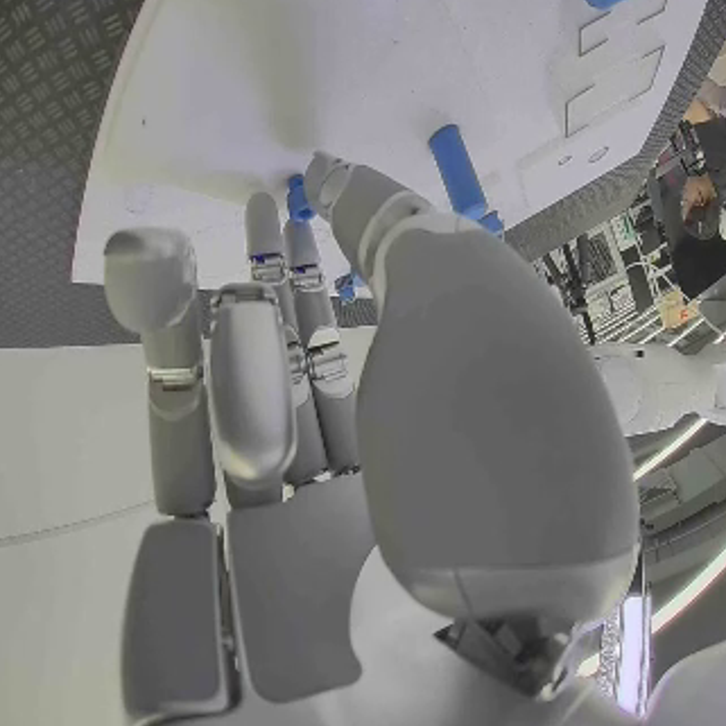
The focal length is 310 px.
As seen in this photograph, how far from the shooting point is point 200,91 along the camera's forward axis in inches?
3.24

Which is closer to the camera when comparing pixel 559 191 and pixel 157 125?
pixel 157 125

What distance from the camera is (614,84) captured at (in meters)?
0.101

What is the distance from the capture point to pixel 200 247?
0.565ft

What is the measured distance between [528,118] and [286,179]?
0.496 ft

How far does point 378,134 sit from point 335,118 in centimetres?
2.7

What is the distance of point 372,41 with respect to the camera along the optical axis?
0.086 m

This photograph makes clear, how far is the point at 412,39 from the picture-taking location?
8.8 centimetres

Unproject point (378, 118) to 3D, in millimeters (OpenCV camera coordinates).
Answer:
(7, -92, 124)

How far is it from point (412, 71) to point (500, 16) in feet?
0.143

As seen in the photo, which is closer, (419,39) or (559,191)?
(419,39)

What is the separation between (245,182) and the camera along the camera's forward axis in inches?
5.33

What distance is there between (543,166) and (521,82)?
106 millimetres

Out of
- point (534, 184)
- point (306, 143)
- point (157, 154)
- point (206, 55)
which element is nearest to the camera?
point (206, 55)

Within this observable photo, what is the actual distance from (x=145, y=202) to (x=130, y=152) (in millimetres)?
31

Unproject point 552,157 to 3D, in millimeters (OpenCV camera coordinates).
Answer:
(155, -129, 191)

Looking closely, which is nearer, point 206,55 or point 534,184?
point 206,55

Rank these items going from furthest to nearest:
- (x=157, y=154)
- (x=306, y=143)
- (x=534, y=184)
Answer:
(x=534, y=184) > (x=306, y=143) > (x=157, y=154)

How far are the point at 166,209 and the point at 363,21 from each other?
0.397 ft

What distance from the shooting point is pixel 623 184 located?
0.332 m

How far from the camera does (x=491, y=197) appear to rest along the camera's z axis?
0.769 ft

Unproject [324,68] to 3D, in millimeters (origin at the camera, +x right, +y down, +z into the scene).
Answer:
(-16, -88, 92)

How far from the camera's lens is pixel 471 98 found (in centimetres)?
12.4
